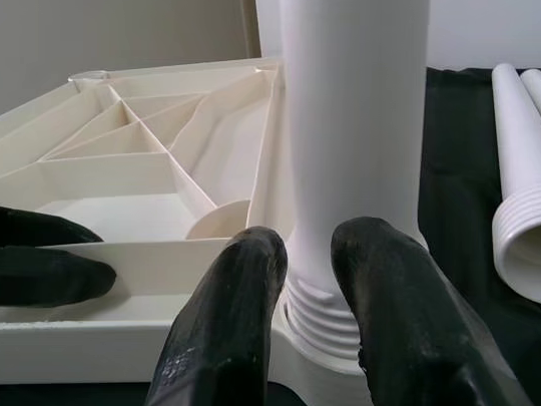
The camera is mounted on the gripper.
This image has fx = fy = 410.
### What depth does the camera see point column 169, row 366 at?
Measured from the camera, point column 169, row 366 is 6.1 cm away.

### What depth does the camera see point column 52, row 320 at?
Measured from the camera, point column 52, row 320 is 19.0 cm away.

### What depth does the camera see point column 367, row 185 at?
Measured from the camera, point column 367, row 185 is 10.8 cm away.

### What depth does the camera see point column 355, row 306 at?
Measured from the camera, point column 355, row 306 is 8.7 cm away.

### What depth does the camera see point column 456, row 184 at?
Measured from the camera, point column 456, row 184 is 27.1 cm away.

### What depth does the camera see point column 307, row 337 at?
Measured from the camera, point column 307, row 337 is 12.6 cm away.

